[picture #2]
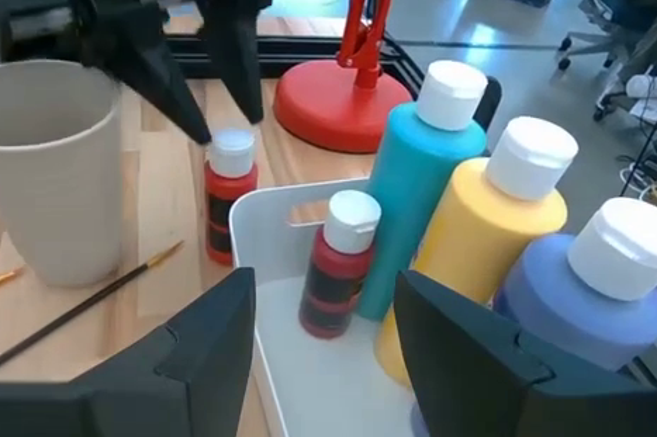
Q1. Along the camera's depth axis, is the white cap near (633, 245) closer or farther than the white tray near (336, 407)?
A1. Closer

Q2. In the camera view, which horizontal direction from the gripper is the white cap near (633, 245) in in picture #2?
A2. Right

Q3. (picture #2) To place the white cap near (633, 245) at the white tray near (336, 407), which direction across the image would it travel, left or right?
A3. Left

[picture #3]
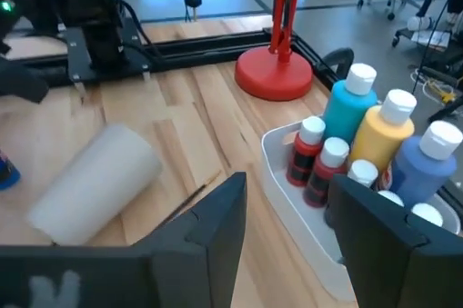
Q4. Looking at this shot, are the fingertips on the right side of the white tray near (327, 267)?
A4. No

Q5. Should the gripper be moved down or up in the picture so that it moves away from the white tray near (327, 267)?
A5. Up

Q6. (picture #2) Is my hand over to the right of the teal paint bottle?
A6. No

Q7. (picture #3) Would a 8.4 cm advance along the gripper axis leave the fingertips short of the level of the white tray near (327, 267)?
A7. Yes

